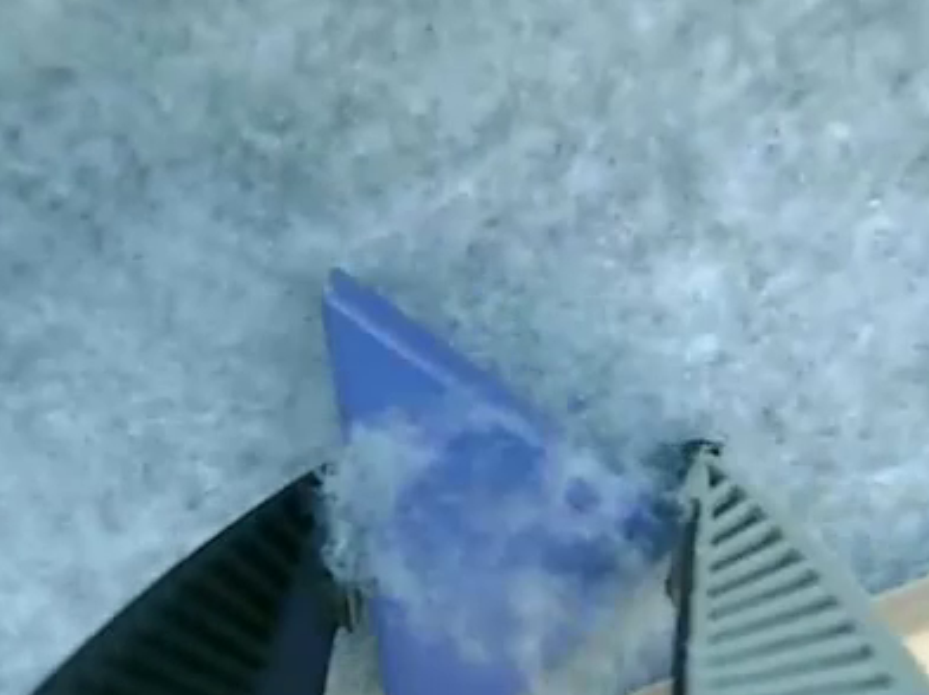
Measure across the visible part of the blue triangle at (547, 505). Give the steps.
Actual span ≈ 3.0 cm
Opposite edges: (373, 532), (646, 490)
Span in the image = √((646 - 373)² + (532 - 490)²) = 276 px
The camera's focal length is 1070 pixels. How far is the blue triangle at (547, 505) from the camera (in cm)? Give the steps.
Depth = focal length · actual span / span in the image = 1070 · 3.0 / 276 = 11.6 cm
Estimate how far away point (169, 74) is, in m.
0.105
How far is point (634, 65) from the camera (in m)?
0.103
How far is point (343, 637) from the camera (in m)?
0.133
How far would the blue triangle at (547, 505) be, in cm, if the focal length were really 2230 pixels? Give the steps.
Depth = focal length · actual span / span in the image = 2230 · 3.0 / 276 = 24.2 cm
